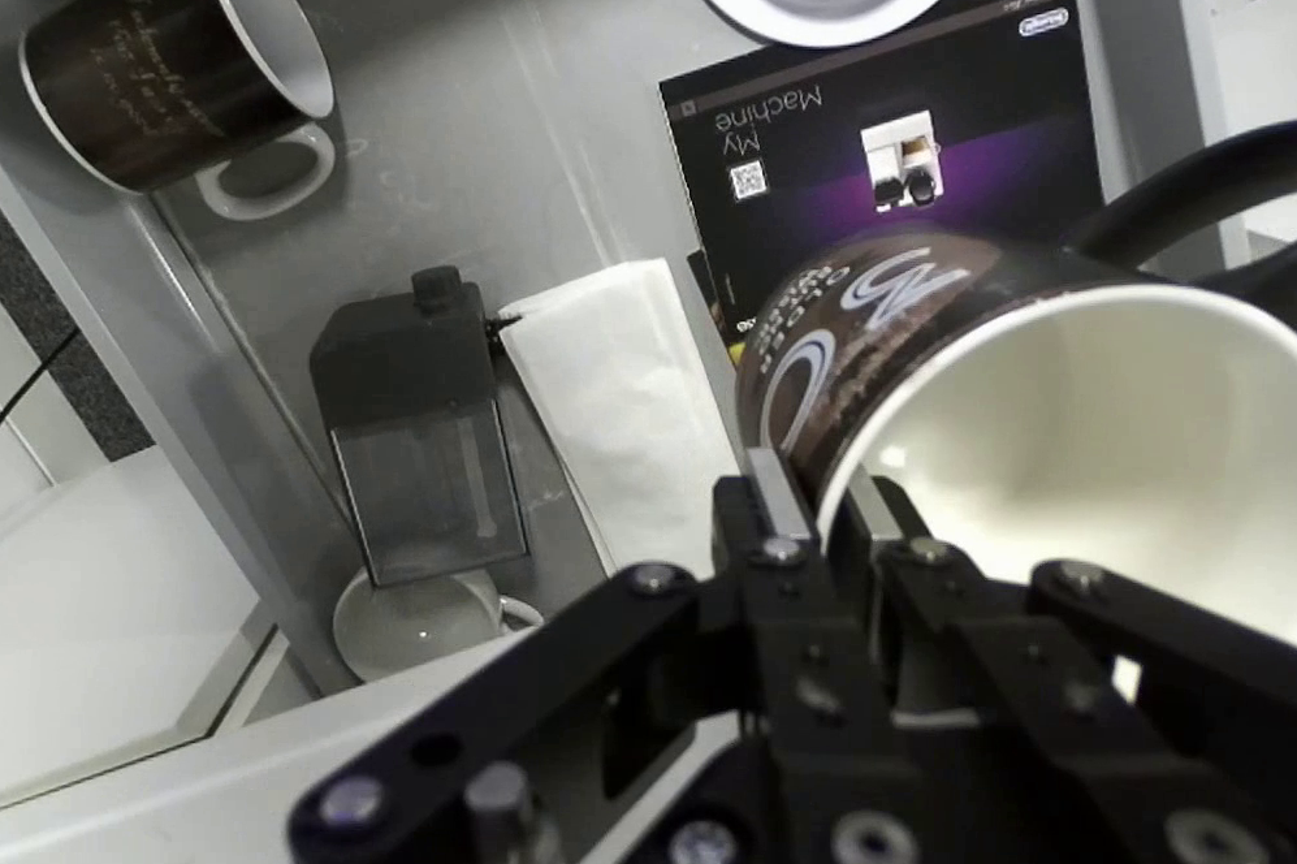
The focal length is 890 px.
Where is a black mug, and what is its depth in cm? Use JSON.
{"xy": [177, 74], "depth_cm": 38.2}
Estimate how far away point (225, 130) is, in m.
0.41
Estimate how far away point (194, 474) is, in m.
0.47
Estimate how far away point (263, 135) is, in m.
0.42
